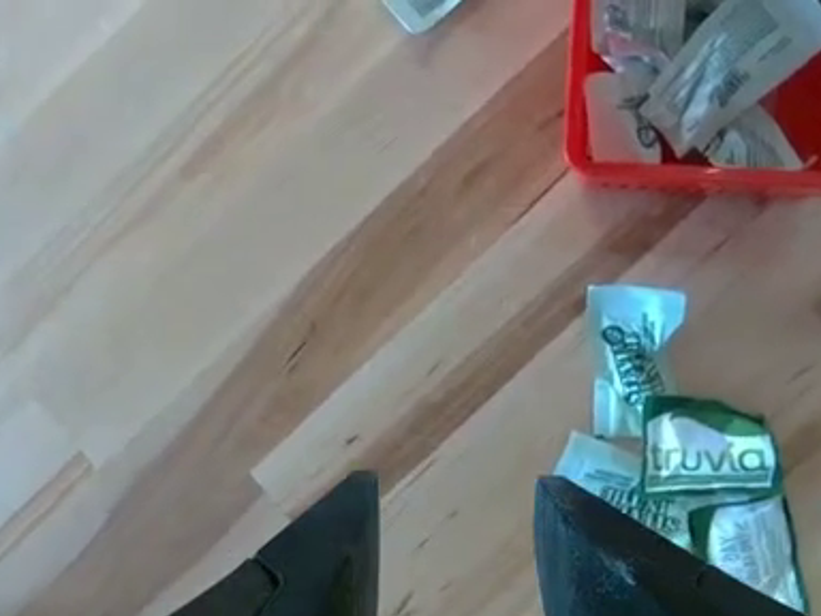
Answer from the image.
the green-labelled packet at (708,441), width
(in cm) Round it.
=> About 5 cm, judging by the image.
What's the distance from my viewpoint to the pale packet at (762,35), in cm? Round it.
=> About 23 cm from the camera.
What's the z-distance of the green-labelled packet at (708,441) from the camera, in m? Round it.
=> Around 0.26 m.
